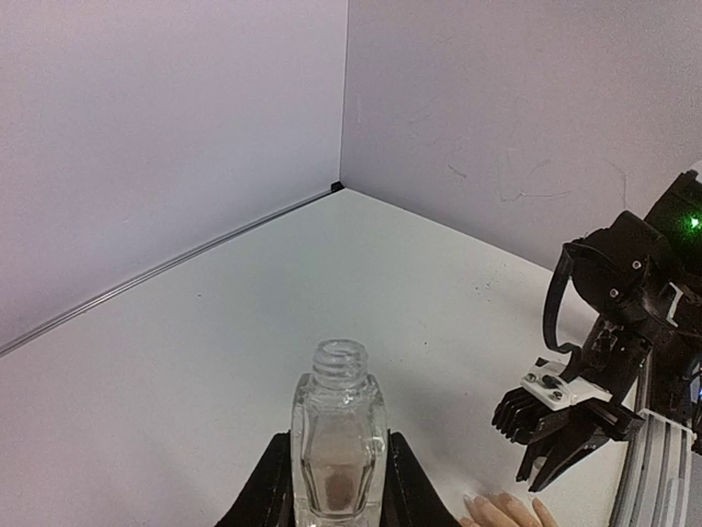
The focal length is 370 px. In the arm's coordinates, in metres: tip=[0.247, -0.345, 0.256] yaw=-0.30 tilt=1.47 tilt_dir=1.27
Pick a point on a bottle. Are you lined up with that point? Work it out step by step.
Bottle: at (340, 425)
Going straight down, the gripper lands at: (342, 445)
Offset right in the image ≈ -0.002 m
Offset up in the image ≈ -0.006 m (measured in the arm's xy plane; from this camera angle, the point appears above the landing spot)
Image right, in the arm's axes = (cos(yaw), sin(yaw)) = (cos(-0.30), sin(-0.30)) = (0.955, -0.296)
Image up, in the arm's axes = (-sin(yaw), cos(yaw)) = (0.296, 0.955)
Move = offset right × image right + offset up × image up = -0.002 × (0.955, -0.296) + (-0.006) × (0.296, 0.955) = (-0.004, -0.005) m
New position = tip + move = (0.247, -0.345) + (-0.004, -0.005) = (0.243, -0.350) m
Distance to move = √((-0.004)² + (-0.005)²) = 0.006 m
Lined up (within 0.02 m)? 0.006 < 0.02, so yes
